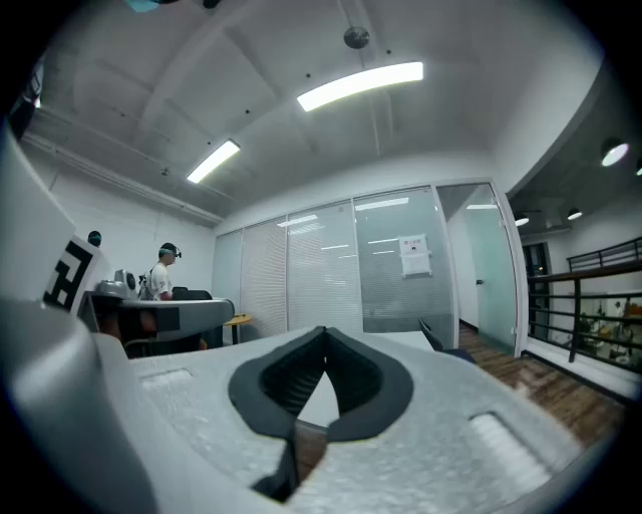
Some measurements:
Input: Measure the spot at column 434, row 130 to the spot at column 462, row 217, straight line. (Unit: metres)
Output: 1.58m
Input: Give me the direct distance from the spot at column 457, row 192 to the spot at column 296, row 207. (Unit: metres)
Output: 2.48m
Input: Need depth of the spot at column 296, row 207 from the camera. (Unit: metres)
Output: 2.50m
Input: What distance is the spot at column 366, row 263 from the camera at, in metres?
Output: 1.90m
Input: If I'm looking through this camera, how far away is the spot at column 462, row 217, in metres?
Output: 1.57m
